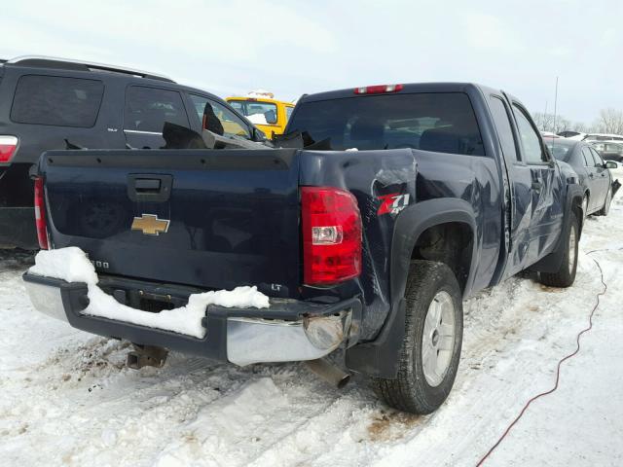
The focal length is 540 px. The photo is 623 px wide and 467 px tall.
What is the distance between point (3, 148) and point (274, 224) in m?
3.64

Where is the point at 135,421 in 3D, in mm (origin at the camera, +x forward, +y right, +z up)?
(2658, -870, -932)

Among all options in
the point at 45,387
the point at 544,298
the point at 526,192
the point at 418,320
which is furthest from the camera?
the point at 544,298

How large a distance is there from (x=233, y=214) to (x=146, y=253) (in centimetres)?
55

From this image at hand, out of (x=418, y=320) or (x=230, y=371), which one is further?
(x=230, y=371)

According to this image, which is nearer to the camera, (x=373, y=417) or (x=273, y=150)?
(x=273, y=150)

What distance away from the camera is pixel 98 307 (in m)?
2.56

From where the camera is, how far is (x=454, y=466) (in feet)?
7.95

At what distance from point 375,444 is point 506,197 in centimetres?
185

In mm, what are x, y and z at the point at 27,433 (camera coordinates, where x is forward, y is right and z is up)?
(2613, -1381, -973)

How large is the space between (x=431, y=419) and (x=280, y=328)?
1.19 m

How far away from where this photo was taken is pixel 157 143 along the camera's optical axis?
5762 millimetres

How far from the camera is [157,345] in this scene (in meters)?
2.44

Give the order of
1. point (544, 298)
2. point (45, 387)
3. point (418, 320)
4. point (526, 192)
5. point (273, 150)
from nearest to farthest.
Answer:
point (273, 150) < point (418, 320) < point (45, 387) < point (526, 192) < point (544, 298)

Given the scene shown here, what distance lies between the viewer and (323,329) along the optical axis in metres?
2.15

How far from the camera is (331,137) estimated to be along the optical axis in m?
4.04

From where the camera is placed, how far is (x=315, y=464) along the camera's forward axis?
2.41 m

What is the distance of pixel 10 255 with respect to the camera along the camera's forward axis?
6082 millimetres

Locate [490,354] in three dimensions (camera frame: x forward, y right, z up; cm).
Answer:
(371, 123, -84)

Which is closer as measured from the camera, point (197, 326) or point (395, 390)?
point (197, 326)

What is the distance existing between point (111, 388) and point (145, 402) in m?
0.33

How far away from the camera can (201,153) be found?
234cm

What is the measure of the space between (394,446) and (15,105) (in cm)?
443
